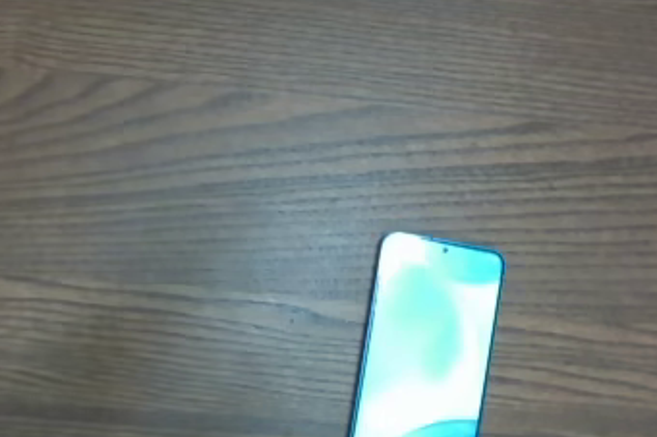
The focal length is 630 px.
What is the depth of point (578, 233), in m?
0.386
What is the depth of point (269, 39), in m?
0.374
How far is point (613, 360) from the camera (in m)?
0.386
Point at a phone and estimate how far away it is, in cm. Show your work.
Pixel: (422, 395)
Opposite edges: (362, 363), (486, 384)
Size in pixels = sqrt((486 - 362)^2 + (384 - 363)^2) = 126 px
Real size: about 7.5 cm
Distance = focal length * real size / size in pixels = 630 * 7.5 / 126 = 37.5 cm
